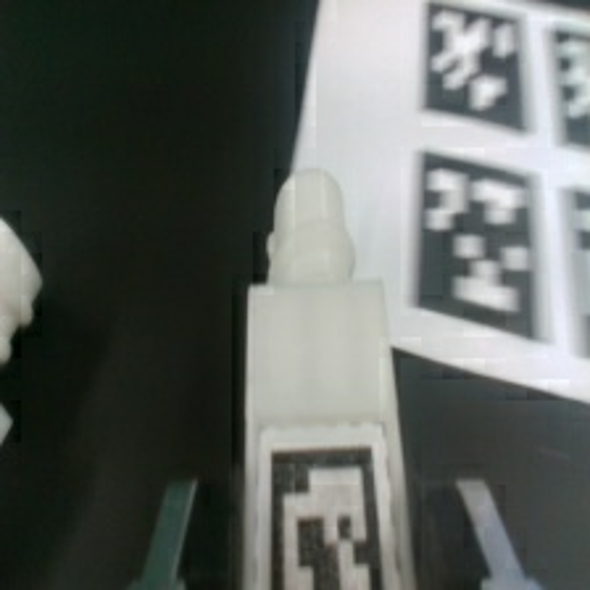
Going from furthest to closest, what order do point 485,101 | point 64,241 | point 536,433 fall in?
1. point 485,101
2. point 64,241
3. point 536,433

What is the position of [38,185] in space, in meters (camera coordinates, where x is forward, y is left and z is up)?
(0.172, 0.108, 0.024)

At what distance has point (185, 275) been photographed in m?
0.159

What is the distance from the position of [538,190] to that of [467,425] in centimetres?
7.4

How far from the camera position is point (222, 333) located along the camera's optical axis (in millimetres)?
151

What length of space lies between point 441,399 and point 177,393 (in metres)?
0.091

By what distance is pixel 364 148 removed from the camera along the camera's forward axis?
182 millimetres

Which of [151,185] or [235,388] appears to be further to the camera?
[151,185]

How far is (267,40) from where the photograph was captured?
0.205 metres

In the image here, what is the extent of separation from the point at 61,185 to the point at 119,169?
2.3 cm

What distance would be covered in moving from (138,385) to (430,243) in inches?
4.47

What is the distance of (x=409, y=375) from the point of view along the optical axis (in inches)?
5.79

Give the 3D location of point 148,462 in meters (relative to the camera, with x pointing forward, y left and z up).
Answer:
(0.136, 0.049, -0.031)

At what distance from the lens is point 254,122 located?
186 millimetres

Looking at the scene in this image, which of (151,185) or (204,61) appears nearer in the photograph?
(151,185)

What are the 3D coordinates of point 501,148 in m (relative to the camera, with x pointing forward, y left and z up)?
(0.182, -0.088, 0.035)

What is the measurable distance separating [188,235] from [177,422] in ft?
0.148

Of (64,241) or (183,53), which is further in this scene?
(183,53)

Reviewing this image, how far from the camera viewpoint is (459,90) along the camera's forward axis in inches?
7.64

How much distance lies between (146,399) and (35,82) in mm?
113

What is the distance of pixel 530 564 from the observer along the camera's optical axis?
0.127 metres

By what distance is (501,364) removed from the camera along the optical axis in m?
0.149

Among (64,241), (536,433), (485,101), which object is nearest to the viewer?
(536,433)
